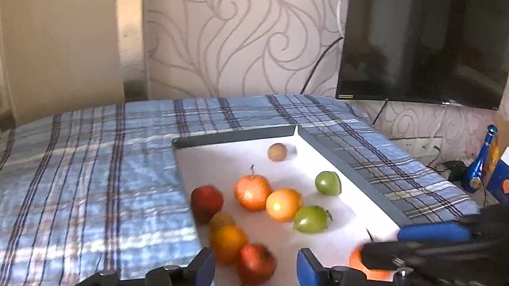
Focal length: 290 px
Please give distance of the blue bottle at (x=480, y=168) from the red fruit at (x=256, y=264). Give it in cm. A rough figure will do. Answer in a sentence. The estimated distance from the red fruit at (x=256, y=264) to the blue bottle at (x=480, y=168) is 124 cm.
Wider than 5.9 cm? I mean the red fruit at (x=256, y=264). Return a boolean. false
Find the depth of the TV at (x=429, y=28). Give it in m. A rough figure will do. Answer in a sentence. The TV at (x=429, y=28) lies at roughly 0.64 m from the camera.
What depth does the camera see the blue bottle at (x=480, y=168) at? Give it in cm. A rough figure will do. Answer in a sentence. In camera coordinates, the blue bottle at (x=480, y=168) has a depth of 98 cm.
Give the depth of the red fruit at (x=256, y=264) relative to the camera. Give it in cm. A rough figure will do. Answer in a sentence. From the lens, the red fruit at (x=256, y=264) is about 21 cm away.
